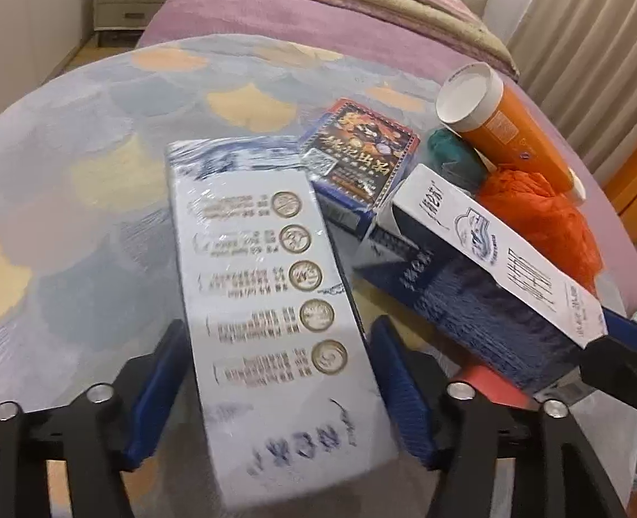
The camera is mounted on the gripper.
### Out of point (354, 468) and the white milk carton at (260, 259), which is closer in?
Point (354, 468).

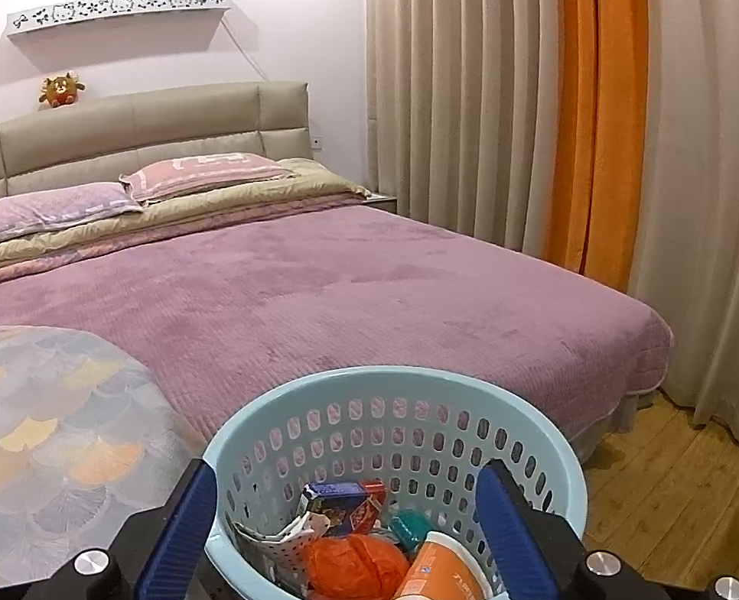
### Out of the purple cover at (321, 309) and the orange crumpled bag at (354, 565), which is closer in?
The orange crumpled bag.

